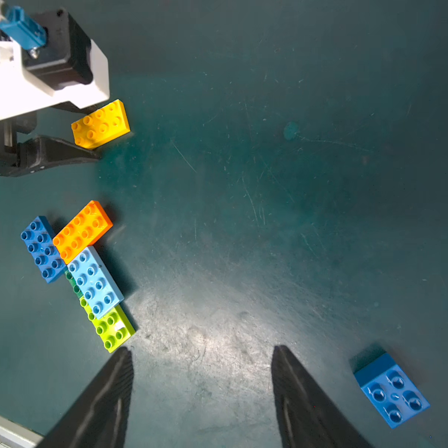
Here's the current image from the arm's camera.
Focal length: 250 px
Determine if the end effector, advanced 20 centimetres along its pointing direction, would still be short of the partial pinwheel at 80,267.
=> No
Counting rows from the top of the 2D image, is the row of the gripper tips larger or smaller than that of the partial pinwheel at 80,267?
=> Larger
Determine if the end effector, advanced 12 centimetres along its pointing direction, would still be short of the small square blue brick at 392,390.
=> No
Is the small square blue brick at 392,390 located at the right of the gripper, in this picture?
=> Yes
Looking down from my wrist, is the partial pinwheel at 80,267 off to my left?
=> Yes
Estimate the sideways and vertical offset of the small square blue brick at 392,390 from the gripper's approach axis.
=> 15.2 centimetres right, 10.4 centimetres down
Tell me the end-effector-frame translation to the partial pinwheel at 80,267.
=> 12.2 centimetres left, 7.4 centimetres down, 15.8 centimetres forward
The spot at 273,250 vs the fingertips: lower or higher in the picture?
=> Higher
